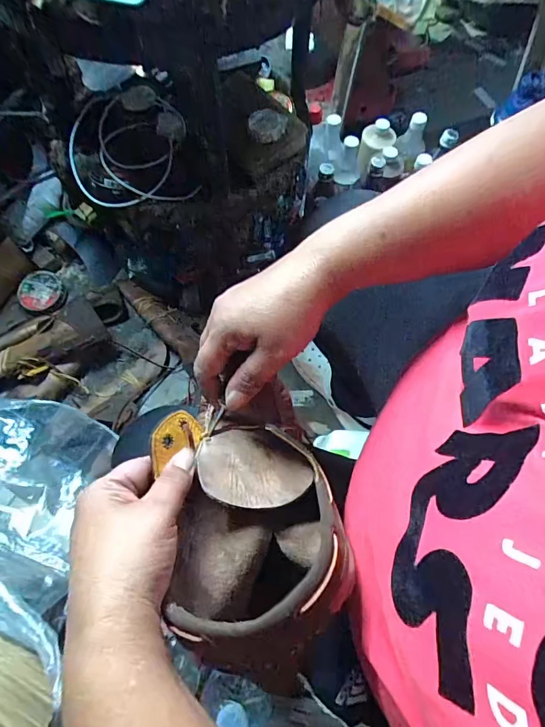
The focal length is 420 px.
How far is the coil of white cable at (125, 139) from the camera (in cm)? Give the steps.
Edges: (76, 183), (201, 184)
Physical span ≈ 19.3 cm
Apparent span = sqrt((201 - 76)^2 + (184 - 183)^2) = 125 px
Distance = focal length * physical span / apparent span = 420 * 19.3 / 125 = 64.8 cm
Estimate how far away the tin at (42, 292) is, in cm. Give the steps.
Edges: (16, 293), (67, 293)
Physical span ≈ 10.6 cm
Apparent span = 67 - 16 = 51 px
Distance = focal length * physical span / apparent span = 420 * 10.6 / 51 = 87.3 cm
